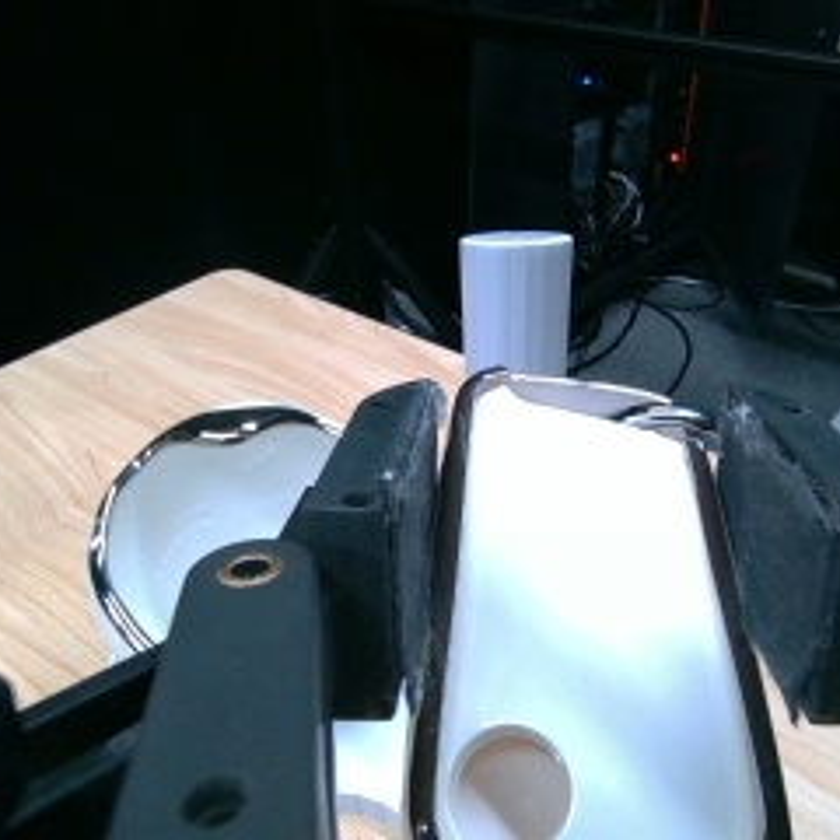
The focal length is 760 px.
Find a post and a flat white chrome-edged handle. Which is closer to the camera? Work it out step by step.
Post: at (516, 299), depth ≈ 13.4 cm
Flat white chrome-edged handle: at (572, 596), depth ≈ 8.0 cm
Depths: 8.0 < 13.4
Closer to the camera: flat white chrome-edged handle
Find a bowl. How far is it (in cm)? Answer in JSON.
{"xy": [204, 509], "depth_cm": 33.8}
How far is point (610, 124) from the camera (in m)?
1.776
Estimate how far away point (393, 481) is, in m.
0.077
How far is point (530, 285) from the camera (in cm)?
13.3
